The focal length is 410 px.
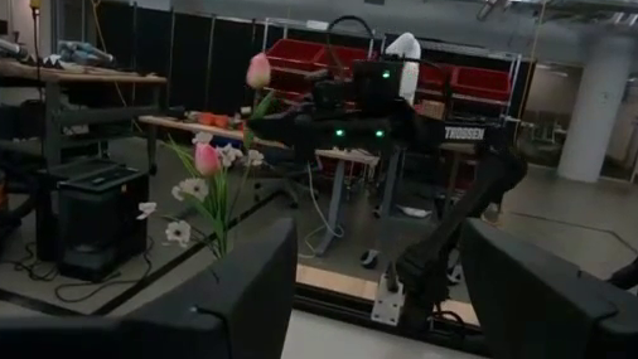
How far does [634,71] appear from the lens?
489.7 cm

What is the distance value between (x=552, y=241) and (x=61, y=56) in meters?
4.987

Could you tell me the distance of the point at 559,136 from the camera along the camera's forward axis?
5.153m

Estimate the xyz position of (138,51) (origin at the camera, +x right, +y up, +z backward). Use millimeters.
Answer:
(-2116, 1514, -4890)

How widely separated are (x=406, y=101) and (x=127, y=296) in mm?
2164

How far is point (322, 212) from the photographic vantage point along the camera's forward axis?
3.643 meters

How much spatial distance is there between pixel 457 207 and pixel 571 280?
0.714 meters

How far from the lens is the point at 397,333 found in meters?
0.761

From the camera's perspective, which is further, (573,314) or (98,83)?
(98,83)

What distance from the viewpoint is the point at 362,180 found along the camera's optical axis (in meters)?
4.046

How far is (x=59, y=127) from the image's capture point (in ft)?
10.923

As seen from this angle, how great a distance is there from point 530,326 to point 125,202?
105.74 inches

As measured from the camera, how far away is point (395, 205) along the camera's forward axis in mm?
3106

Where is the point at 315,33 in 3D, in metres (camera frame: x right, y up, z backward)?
(-0.029, 1.633, -4.527)

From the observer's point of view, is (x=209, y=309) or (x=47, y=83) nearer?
(x=209, y=309)

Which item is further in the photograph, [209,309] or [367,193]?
[367,193]

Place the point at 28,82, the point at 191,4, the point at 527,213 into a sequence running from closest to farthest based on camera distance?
1. the point at 28,82
2. the point at 527,213
3. the point at 191,4

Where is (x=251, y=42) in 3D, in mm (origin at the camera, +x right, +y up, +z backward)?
(-761, 1569, -4674)

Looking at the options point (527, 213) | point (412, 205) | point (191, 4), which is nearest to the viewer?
point (412, 205)

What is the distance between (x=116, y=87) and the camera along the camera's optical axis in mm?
3815

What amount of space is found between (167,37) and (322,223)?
2.988 metres

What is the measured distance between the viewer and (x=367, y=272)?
2844mm

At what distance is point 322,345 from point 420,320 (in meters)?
0.191
